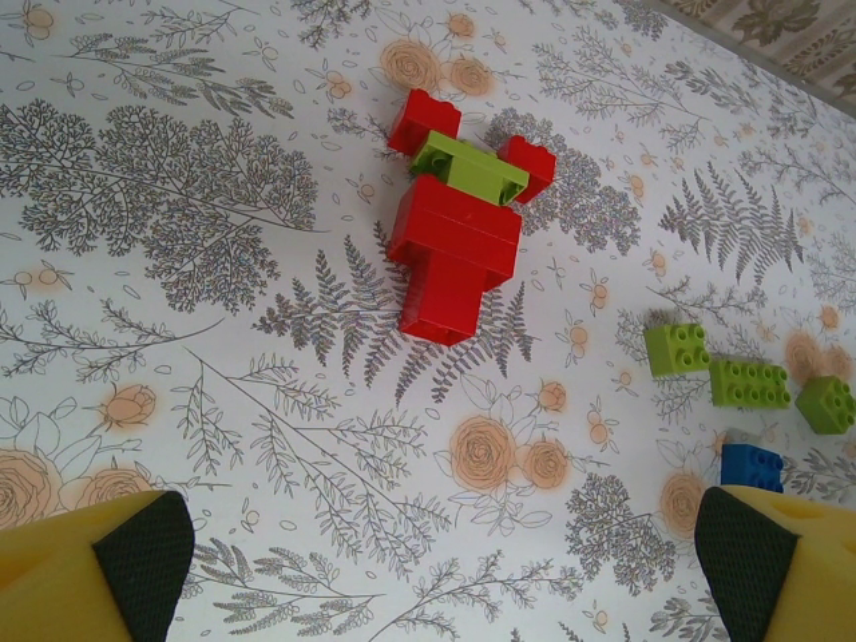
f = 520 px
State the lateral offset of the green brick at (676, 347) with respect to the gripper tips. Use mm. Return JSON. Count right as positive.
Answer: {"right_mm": 153}
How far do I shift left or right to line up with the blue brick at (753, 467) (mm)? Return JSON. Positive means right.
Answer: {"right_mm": 205}
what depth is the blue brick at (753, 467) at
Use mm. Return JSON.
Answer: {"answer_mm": 334}
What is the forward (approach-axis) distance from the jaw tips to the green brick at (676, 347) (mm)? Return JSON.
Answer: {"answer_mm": 223}
